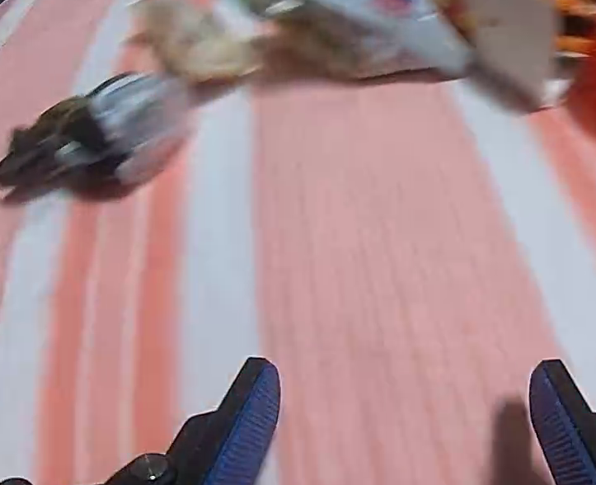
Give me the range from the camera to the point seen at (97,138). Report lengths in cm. 18.2 centimetres from the camera.
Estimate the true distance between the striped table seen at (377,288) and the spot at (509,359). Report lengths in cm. Roughly 4.7 centimetres in a straight line.
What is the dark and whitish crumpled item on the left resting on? the striped cloth
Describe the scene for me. A gripper with dark fingers and bluish ribbed inner pads is open over a surface covered in pink, orange and white striped fabric. Several blurry, crumpled-looking items lie towards the far side, including a dark and whitish one at the left and some pale and orange ones along the top. The fabric directly between the fingers is clear.
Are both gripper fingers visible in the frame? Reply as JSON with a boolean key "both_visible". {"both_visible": true}
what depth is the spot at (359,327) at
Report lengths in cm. About 15.1 centimetres.
